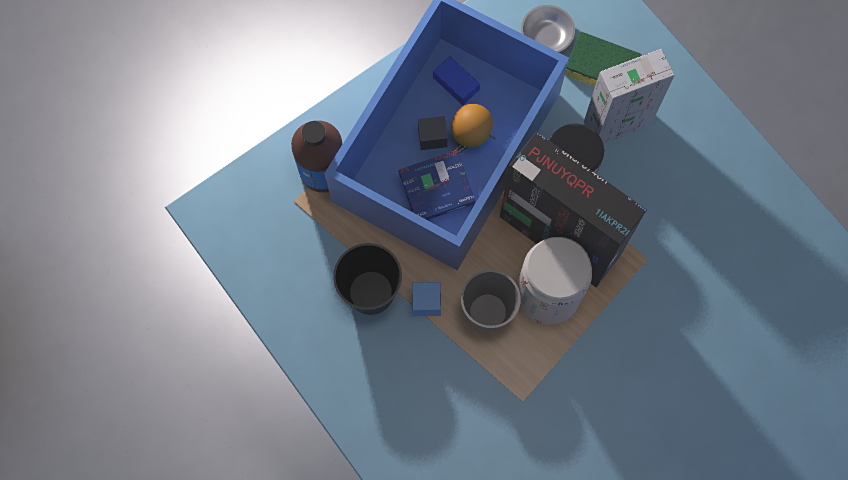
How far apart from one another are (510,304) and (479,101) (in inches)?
12.10

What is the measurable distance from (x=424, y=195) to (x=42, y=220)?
124.5 centimetres

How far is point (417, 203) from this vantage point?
1614 millimetres

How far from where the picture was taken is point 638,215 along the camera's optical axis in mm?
1422

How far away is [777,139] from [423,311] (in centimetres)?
131.4

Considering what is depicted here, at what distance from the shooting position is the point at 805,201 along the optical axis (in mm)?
1651

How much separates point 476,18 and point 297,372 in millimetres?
532

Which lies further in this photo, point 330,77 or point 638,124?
point 330,77

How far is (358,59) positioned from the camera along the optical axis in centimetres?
265.2

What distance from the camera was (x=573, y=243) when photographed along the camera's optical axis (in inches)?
58.53

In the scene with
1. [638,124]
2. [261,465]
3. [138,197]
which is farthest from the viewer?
[138,197]

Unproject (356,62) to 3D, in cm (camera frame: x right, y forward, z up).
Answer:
(-15.1, 265.0, 39.6)

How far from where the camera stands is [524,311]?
1.592 m

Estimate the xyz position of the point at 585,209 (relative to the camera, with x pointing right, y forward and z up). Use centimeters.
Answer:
(19.4, 142.5, 3.7)

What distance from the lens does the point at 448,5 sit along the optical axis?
1.607 metres

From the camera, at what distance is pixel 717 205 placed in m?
1.650

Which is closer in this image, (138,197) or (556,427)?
(556,427)
